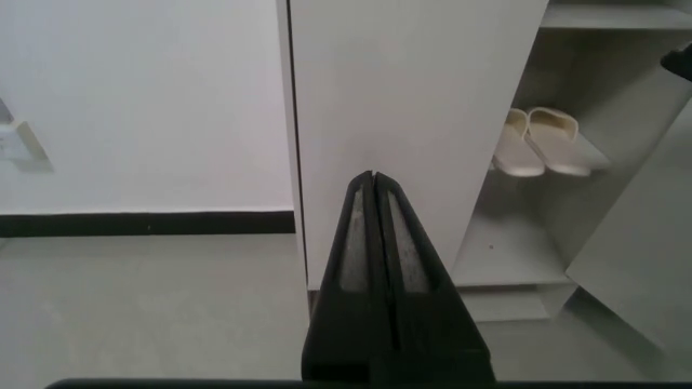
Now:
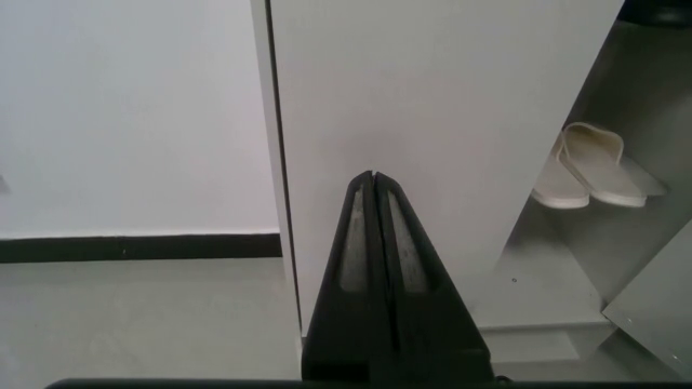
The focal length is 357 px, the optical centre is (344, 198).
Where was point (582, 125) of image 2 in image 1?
[543, 110]
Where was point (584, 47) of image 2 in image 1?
[522, 45]
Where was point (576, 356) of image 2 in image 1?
[545, 314]
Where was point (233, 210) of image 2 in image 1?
[246, 188]
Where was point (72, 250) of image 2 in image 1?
[103, 225]
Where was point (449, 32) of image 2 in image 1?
[423, 34]
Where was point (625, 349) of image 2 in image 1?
[588, 308]
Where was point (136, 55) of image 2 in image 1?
[169, 51]
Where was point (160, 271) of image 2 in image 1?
[181, 244]
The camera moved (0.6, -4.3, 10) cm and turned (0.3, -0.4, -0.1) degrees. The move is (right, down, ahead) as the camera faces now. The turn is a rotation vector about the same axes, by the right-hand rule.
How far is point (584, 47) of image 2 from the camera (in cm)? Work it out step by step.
Match in image 1: (522, 45)
Lens distortion: small
With the camera's turn undone = (522, 45) rotated by (-0.3, 0.4, 0.1) degrees = (525, 47)
Parallax in x = 525 - 584 = -59 px
Pixels from centre = 525 - 344 = 181 px
Depth = (focal length * move right - pixels from centre * move ahead) / parallax = (357 * 0.6 - 181 * 10) / (-59) = (214.2 - 1810) / (-59) = -1595.8 / (-59) = 27.0 cm
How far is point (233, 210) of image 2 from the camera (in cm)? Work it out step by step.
Match in image 1: (246, 188)
Lens distortion: small
With the camera's turn undone = (246, 188) rotated by (-0.3, 0.4, 0.1) degrees = (249, 190)
Parallax in y = 190 - 210 = -20 px
Pixels from centre = 190 - 198 = -8 px
Depth = (focal length * move down - pixels from centre * move ahead) / parallax = (357 * (-4.3) - (-8) * 10) / (-20) = (-1535.1 - (-80)) / (-20) = -1455.1 / (-20) = 72.8 cm
